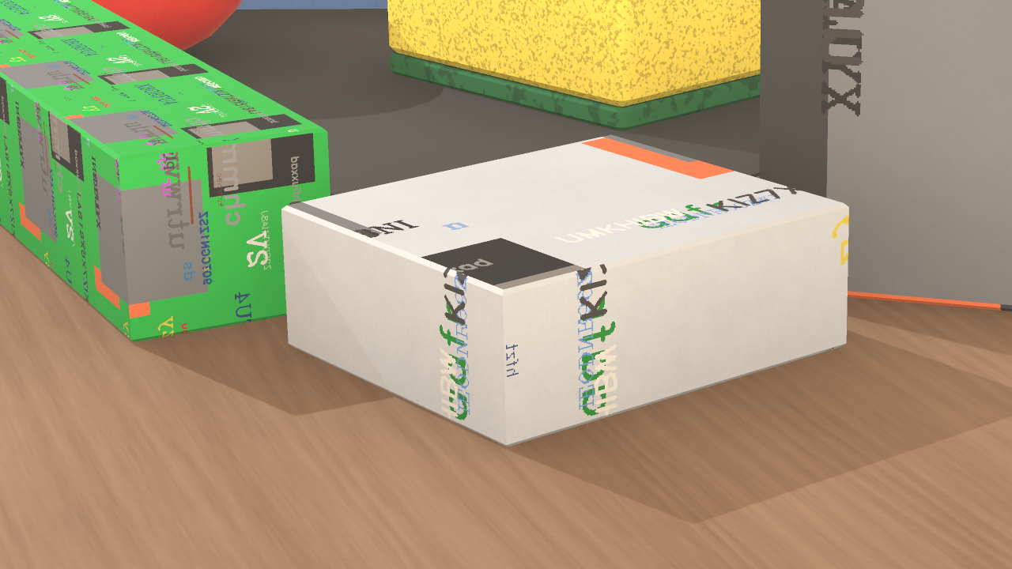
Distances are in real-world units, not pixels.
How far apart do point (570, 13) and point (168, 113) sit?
160mm

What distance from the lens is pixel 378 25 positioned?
77.1cm

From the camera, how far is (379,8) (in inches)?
31.30

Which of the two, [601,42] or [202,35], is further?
[202,35]

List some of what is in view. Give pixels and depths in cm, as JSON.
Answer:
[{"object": "sponge", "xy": [585, 54], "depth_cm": 64.2}]

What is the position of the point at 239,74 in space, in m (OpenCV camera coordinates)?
(-0.076, -0.060, 0.711)

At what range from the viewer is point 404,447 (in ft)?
1.431

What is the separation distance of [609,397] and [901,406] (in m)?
0.053

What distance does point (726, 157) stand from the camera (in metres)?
0.613

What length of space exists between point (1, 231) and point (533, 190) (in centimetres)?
14.6

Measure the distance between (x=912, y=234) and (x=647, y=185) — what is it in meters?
0.055

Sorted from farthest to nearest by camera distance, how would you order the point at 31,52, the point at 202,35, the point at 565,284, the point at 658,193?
the point at 202,35
the point at 31,52
the point at 658,193
the point at 565,284

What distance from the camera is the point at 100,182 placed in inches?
19.46

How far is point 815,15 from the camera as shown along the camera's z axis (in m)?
0.491

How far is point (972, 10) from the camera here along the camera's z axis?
1.576 ft

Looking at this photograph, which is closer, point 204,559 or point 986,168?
point 204,559

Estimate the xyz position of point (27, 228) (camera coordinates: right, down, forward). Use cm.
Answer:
(-10.5, -1.2, 55.1)

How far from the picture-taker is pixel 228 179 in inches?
19.37
